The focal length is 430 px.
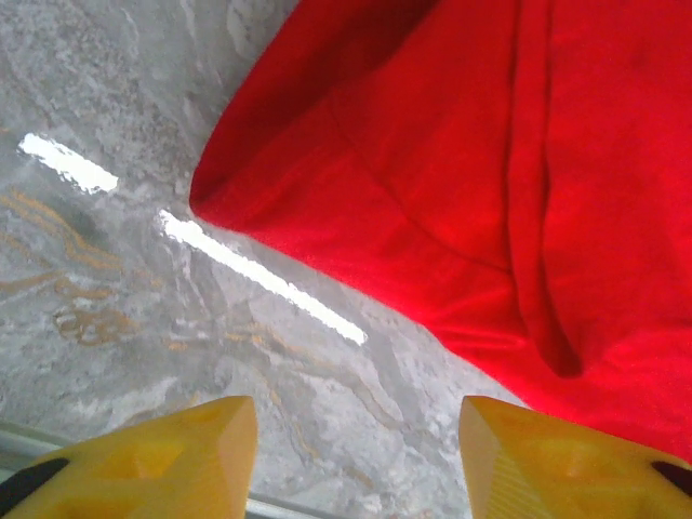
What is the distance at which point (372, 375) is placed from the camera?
7.38 inches

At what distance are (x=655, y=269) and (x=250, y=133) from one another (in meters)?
0.169

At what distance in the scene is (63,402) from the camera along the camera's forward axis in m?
0.154

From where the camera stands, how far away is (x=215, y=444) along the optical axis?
69 millimetres

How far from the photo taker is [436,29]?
11.3cm

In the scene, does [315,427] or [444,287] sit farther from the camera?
[315,427]

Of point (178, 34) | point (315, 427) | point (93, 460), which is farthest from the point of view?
point (315, 427)

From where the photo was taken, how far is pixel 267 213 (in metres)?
0.113

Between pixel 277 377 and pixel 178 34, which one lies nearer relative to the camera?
pixel 178 34

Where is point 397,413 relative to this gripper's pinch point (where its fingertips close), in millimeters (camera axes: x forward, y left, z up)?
(112, -21, -39)

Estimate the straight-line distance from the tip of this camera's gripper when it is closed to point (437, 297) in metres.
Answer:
0.064

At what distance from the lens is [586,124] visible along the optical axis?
0.138m

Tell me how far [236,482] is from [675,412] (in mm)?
263

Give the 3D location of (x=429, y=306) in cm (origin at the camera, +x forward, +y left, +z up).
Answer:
(14.7, -2.7, -1.6)

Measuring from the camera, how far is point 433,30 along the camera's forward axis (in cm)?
11.2

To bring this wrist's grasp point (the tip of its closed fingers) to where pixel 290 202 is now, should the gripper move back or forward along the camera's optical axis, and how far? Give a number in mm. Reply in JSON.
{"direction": "forward", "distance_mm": 20}

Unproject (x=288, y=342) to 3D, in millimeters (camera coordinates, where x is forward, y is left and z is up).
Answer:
(166, 25, -32)

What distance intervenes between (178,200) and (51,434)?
10.9cm

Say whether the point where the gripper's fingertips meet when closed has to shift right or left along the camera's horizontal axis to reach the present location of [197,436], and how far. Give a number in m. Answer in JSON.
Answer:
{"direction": "left", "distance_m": 0.027}

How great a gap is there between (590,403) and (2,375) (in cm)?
25.7

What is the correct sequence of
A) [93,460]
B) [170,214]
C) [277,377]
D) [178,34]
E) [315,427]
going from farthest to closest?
[315,427], [277,377], [170,214], [178,34], [93,460]

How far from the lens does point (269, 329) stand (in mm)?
161

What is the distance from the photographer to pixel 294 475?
0.208 metres

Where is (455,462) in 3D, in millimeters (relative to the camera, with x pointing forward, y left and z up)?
(239, -59, -115)

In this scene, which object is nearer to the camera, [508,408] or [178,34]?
[508,408]

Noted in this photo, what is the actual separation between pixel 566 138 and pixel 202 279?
13.0 cm

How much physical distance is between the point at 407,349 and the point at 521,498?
0.124 m
